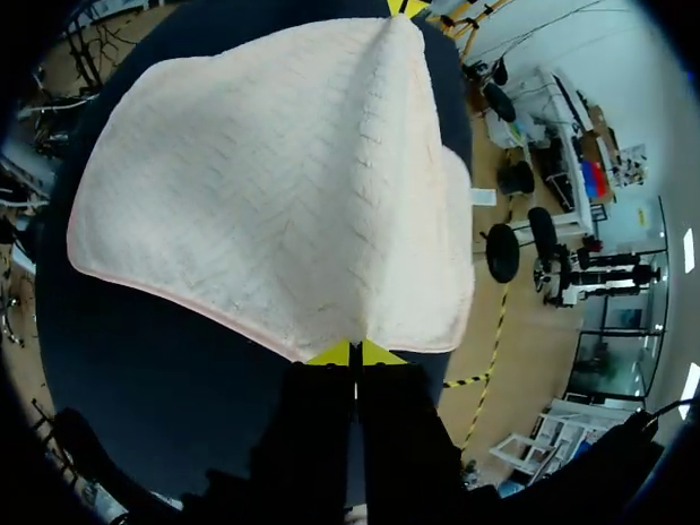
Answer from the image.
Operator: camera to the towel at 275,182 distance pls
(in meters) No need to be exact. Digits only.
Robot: 0.19
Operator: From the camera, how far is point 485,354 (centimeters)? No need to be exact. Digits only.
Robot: 143
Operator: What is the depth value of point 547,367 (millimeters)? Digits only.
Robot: 1942
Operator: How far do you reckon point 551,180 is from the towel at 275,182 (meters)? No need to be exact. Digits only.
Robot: 3.02
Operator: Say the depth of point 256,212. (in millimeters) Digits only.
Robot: 189
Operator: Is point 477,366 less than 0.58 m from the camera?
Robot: Nope
